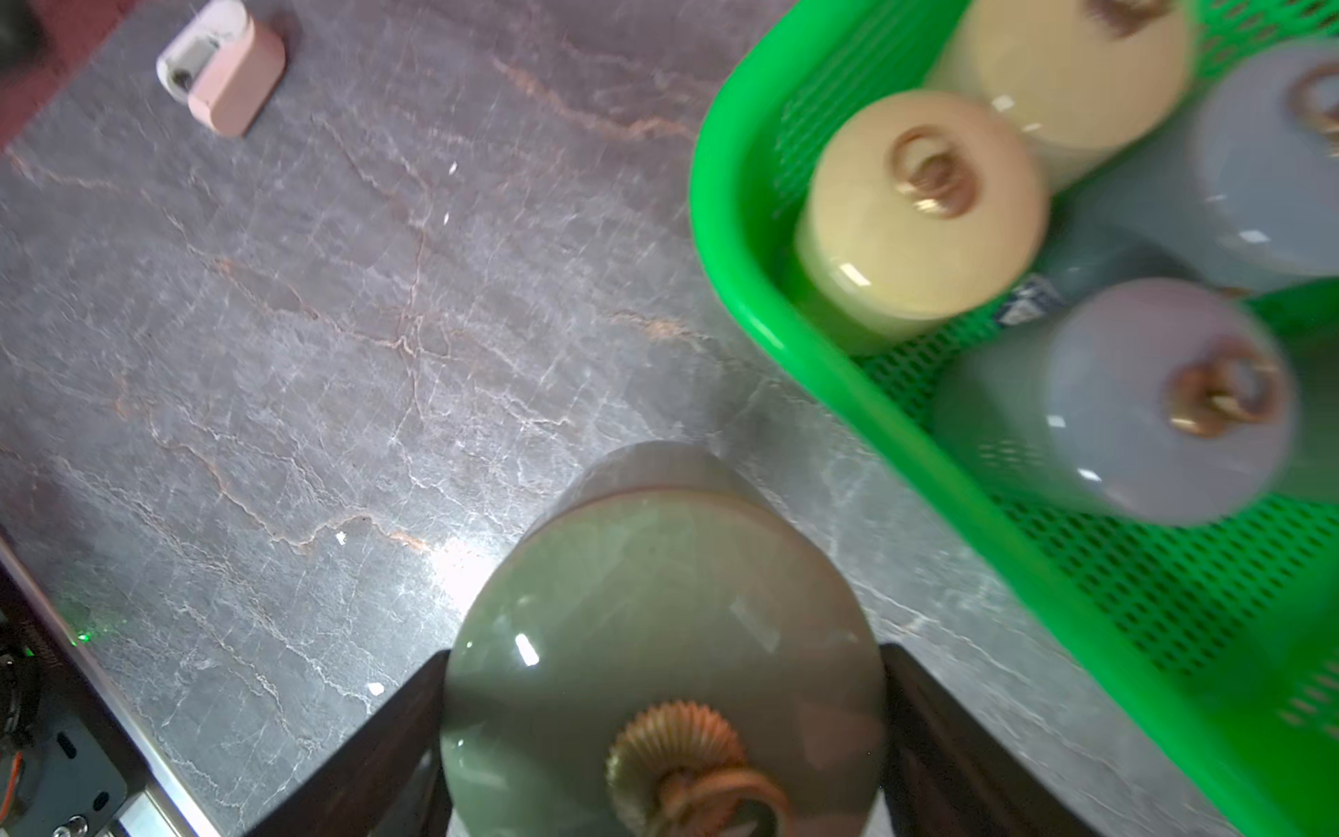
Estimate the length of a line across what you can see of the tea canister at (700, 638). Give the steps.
Real size ≈ 7.3 cm
Edges: (457, 638), (875, 638)
Size in the image = 875 − 457 = 418 px
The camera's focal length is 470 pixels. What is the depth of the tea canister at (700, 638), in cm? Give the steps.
Depth = focal length × real size ÷ size in the image = 470 × 7.3 ÷ 418 = 8.2 cm
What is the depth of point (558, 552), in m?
0.078
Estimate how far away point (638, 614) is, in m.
0.075
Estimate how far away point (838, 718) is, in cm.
7.8
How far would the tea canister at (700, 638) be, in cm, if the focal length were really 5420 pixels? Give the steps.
Depth = focal length × real size ÷ size in the image = 5420 × 7.3 ÷ 418 = 94.7 cm
